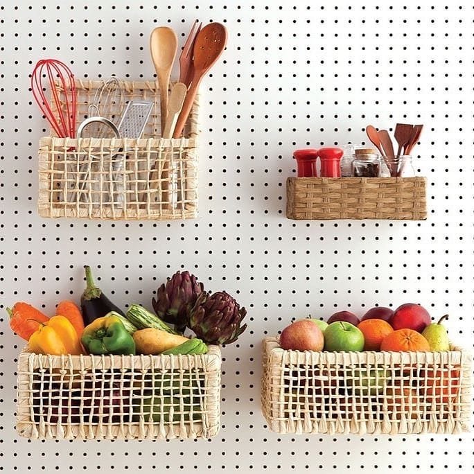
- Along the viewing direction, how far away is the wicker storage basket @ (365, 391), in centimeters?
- 171.1 centimeters
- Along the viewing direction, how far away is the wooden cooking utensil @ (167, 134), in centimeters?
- 175.0 centimeters
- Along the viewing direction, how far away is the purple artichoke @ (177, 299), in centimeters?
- 176.0 centimeters
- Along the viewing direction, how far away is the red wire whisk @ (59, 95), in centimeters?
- 183.1 centimeters
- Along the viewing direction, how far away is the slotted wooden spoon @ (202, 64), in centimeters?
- 179.0 centimeters
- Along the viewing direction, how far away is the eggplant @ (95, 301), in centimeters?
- 178.9 centimeters
